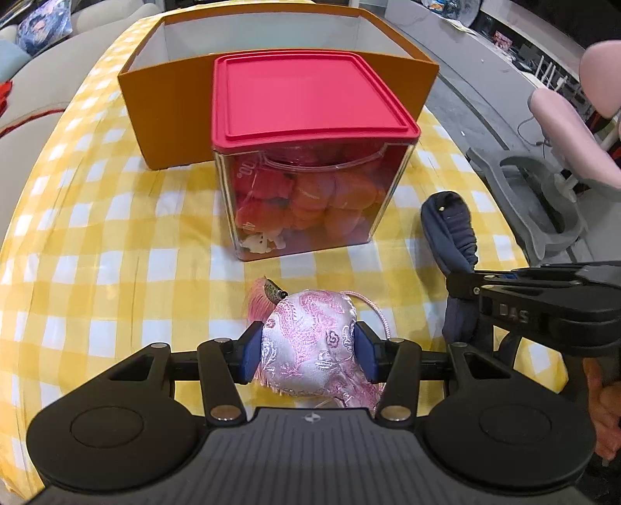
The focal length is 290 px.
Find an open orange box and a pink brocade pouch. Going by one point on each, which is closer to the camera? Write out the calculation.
Open orange box: pixel (171, 116), depth: about 20.9 cm
Pink brocade pouch: pixel (311, 342), depth: about 13.0 cm
Comparison: 13.0 < 20.9
Closer to the camera: pink brocade pouch
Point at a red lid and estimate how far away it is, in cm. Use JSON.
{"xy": [307, 105], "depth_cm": 15.1}
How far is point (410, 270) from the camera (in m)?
0.237
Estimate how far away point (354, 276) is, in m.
0.229
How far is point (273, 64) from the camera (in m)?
0.175
